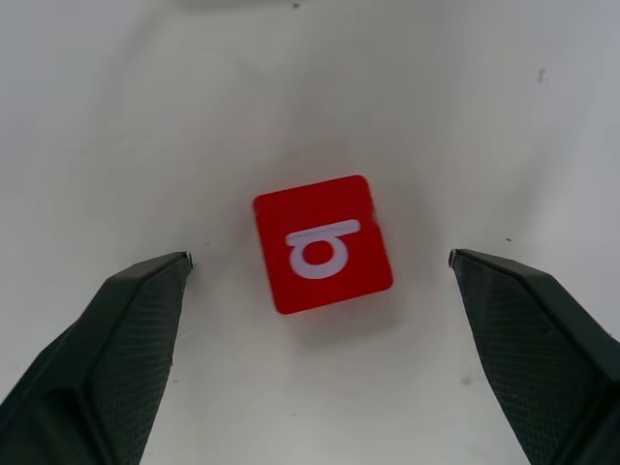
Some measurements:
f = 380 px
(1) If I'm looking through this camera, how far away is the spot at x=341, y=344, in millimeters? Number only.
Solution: 103
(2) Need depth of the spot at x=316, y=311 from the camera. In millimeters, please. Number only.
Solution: 106
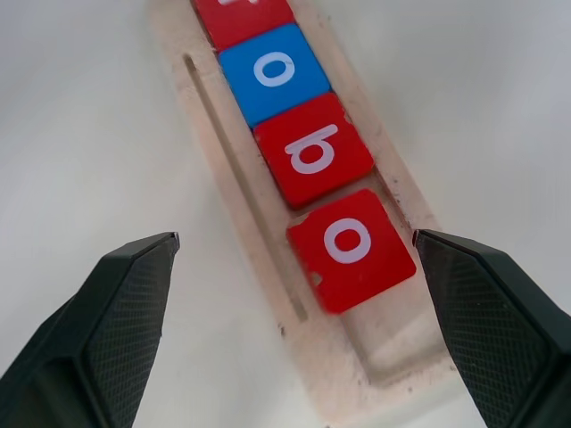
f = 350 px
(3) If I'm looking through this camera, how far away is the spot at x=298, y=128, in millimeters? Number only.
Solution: 120
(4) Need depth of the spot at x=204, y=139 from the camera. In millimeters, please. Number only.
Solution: 129
